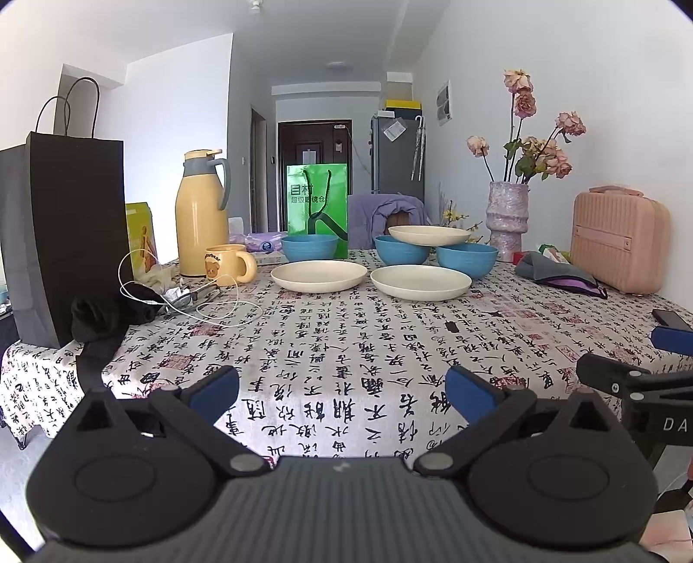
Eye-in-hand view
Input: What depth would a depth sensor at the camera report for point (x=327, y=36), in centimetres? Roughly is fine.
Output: 263
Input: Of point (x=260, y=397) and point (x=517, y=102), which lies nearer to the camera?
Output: point (x=260, y=397)
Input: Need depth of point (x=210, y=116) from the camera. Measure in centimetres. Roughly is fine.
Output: 261
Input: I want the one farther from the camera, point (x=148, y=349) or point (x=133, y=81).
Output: point (x=133, y=81)
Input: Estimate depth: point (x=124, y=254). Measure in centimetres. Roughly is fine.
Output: 50
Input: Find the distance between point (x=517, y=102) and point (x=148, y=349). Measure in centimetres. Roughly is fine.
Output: 92
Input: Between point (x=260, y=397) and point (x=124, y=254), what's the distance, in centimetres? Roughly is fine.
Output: 42
